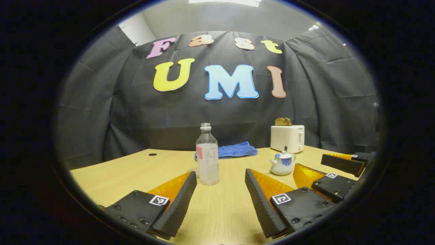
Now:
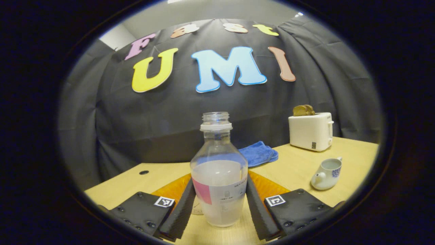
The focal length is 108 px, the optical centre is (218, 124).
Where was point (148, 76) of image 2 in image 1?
[168, 79]
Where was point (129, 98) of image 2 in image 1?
[149, 93]
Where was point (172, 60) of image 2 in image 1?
[189, 69]
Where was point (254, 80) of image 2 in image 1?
[248, 95]
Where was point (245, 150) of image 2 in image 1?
[234, 146]
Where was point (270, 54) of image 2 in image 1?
[268, 73]
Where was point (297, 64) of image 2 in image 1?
[291, 82]
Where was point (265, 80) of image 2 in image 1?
[257, 96]
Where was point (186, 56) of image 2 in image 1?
[200, 67]
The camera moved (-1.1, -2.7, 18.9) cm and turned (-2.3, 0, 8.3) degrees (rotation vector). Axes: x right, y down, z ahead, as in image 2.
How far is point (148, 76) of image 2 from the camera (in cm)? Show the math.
Same point in image 1: (168, 79)
Lens distortion: too large to triangulate
Depth ≈ 51.0 cm
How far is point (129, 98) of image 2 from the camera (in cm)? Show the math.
Same point in image 1: (149, 93)
Lens distortion: too large to triangulate
Depth ≈ 51.2 cm
